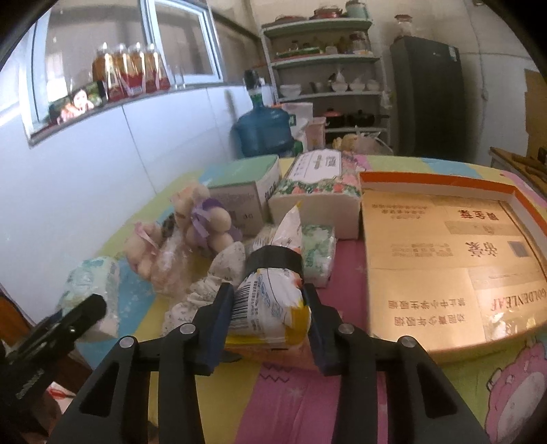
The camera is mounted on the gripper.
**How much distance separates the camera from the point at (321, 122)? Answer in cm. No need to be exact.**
119 centimeters

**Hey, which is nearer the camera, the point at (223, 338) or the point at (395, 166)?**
the point at (223, 338)

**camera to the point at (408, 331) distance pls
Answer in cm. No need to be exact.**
11 centimeters

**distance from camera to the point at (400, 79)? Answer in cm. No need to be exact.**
120 centimeters

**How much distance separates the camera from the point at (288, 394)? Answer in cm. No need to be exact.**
10 centimeters

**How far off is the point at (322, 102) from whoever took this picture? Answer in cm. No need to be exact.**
169 centimeters

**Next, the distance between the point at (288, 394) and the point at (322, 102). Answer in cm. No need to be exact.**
214 centimeters

